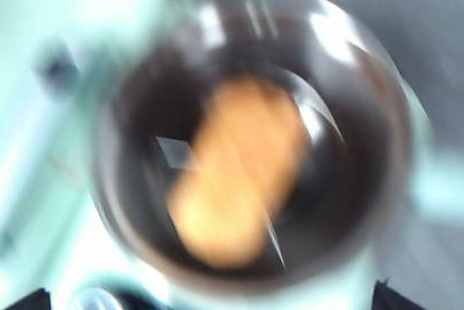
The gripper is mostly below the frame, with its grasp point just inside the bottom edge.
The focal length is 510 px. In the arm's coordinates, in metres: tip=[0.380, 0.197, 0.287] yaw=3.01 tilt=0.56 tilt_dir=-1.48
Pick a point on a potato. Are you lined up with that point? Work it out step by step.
Potato: at (235, 184)
Where the gripper would land: (246, 288)
Error right in the picture ≈ -0.004 m
Error up in the picture ≈ 0.049 m
Picture right, in the arm's axes = (cos(yaw), sin(yaw)) = (cos(3.01), sin(3.01)) = (-0.991, 0.131)
Picture up, in the arm's axes = (-sin(yaw), cos(yaw)) = (-0.131, -0.991)
Move = error right × picture right + error up × picture up = -0.004 × (-0.991, 0.131) + 0.049 × (-0.131, -0.991) = (-0.002, -0.049) m
New position = tip + move = (0.380, 0.197) + (-0.002, -0.049) = (0.378, 0.148) m
Distance to move = √((-0.002)² + (-0.049)²) = 0.049 m
Lined up (within 0.02 m)? 0.049 ≥ 0.02, so no
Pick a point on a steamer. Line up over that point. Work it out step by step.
Steamer: at (248, 148)
Where the gripper would land: (246, 288)
Error right in the picture ≈ 0.001 m
Error up in the picture ≈ 0.066 m
Picture right, in the arm's axes = (cos(yaw), sin(yaw)) = (cos(3.01), sin(3.01)) = (-0.991, 0.131)
Picture up, in the arm's axes = (-sin(yaw), cos(yaw)) = (-0.131, -0.991)
Move = error right × picture right + error up × picture up = 0.001 × (-0.991, 0.131) + 0.066 × (-0.131, -0.991) = (-0.010, -0.065) m
New position = tip + move = (0.380, 0.197) + (-0.010, -0.065) = (0.370, 0.132) m
Distance to move = √((-0.010)² + (-0.065)²) = 0.066 m
Lined up before the move (within 0.02 m)? 0.066 ≥ 0.02, so no
